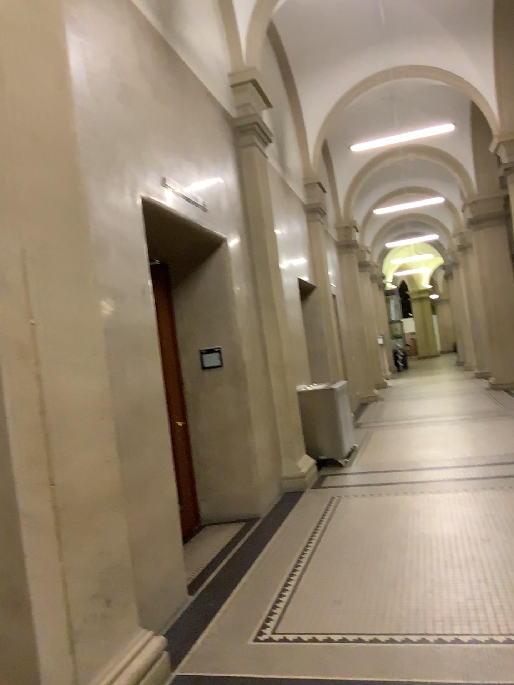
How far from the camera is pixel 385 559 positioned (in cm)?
386

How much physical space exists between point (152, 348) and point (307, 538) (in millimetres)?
2005

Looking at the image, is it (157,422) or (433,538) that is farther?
(433,538)

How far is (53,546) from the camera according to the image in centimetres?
233

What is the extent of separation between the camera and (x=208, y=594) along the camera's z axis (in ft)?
12.2

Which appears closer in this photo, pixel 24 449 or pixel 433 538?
pixel 24 449

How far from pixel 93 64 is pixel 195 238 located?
1.77m

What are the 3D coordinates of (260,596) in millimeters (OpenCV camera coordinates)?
(24, 1642, 3566)

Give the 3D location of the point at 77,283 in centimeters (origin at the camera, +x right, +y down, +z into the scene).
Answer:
(-83, -24, 264)

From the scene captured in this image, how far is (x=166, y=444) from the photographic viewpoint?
11.3 feet

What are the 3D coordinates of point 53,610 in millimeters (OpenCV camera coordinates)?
(-820, 1115, 2303)

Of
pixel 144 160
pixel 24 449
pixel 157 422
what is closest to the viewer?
pixel 24 449

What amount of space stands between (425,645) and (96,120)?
3.36m

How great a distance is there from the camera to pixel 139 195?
3863mm

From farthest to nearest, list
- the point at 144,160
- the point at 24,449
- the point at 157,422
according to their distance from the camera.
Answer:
the point at 144,160
the point at 157,422
the point at 24,449

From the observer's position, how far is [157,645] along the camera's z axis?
9.39 feet

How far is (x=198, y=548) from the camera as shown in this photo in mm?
4395

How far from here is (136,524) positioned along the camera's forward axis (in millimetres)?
3209

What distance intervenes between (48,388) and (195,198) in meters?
2.69

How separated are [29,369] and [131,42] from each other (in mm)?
2758

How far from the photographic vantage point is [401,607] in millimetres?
3164

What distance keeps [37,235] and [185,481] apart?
2.56 metres

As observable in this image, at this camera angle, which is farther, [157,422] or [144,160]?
[144,160]
